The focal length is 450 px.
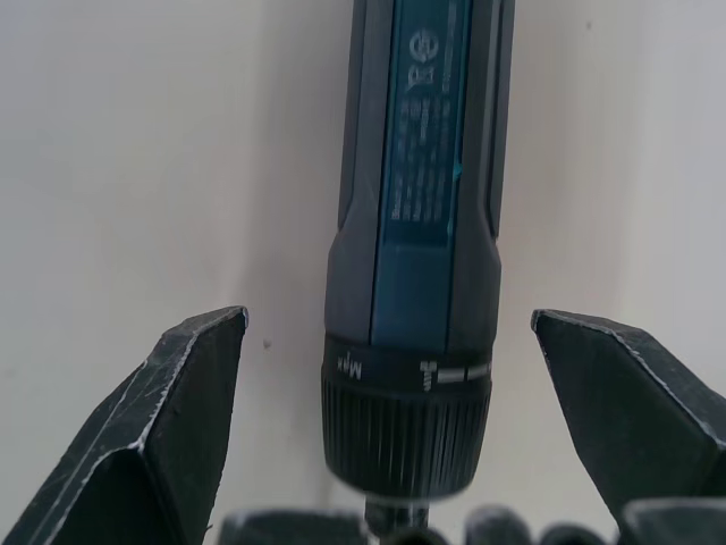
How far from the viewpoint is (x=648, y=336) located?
7.6cm

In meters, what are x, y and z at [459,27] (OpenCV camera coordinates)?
(0.018, -0.045, 0.082)

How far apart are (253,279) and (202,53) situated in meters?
0.053

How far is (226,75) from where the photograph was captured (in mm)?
103

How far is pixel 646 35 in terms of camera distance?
0.375 ft

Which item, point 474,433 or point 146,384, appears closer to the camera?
point 146,384

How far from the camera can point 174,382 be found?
6.5 cm

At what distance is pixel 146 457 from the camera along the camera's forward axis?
5.7 cm

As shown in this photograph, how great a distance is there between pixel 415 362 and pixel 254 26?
0.084 m

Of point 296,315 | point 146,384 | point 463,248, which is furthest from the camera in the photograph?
point 296,315

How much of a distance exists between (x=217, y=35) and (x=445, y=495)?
0.372 feet

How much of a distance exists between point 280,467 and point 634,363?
73 millimetres

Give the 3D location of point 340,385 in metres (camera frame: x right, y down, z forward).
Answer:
(-0.005, 0.024, 0.094)

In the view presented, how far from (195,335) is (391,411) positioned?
1.59 inches

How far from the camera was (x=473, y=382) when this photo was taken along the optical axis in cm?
8.8

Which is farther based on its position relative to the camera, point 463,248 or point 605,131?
point 605,131

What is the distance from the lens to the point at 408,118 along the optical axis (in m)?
0.084

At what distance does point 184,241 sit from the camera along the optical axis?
0.104 metres

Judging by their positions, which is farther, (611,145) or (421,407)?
(611,145)

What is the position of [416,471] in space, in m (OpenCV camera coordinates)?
(0.011, 0.041, 0.091)

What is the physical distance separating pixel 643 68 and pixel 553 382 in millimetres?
85

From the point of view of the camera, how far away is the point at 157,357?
0.233 ft

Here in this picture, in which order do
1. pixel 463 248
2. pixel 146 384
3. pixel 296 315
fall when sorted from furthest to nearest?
pixel 296 315, pixel 463 248, pixel 146 384
